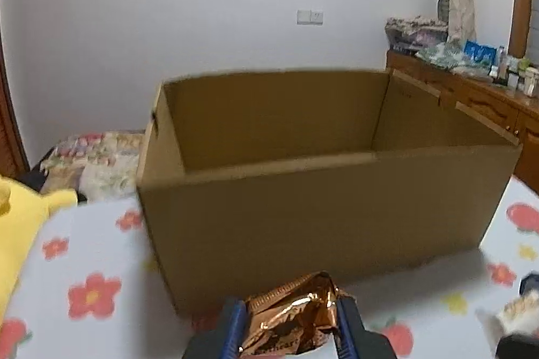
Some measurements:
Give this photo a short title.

Gripper at work in a room

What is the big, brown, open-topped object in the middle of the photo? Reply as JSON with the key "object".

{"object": "cardboard box"}

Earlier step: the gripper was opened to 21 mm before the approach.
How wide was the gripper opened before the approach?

21 mm

Which has more distance from the camera: the crinkled copper-coloured foil snack packet located at [290, 320] or the open brown cardboard box located at [331, 193]? Answer in a sentence.

Seen from the camera, of the open brown cardboard box located at [331, 193] and the crinkled copper-coloured foil snack packet located at [290, 320] the further one is the open brown cardboard box.

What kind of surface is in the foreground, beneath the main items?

They are on a white surface patterned with flowers and fruit.

